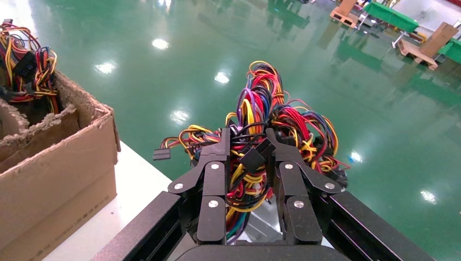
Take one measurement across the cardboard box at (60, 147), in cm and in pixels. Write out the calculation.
Physical size ≈ 32.0 cm
Opposite edges: (60, 73), (60, 244)
Apparent size = 244 − 73 = 171 px
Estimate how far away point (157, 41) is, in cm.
233.7
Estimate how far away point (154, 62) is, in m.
2.088
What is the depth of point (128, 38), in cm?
222.4
